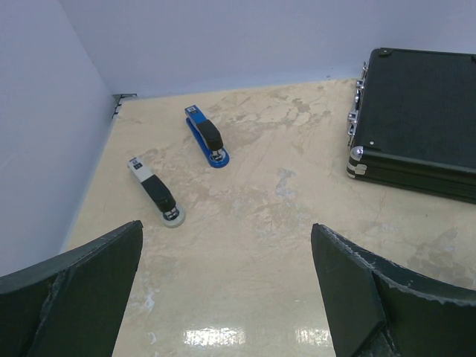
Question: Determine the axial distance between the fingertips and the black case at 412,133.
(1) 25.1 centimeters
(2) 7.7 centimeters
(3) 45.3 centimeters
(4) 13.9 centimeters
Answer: (1) 25.1 centimeters

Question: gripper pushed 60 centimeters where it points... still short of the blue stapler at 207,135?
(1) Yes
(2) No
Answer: (2) No

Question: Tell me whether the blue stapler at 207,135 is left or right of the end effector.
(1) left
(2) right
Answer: (1) left

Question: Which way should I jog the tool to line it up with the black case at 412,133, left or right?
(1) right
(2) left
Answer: (1) right

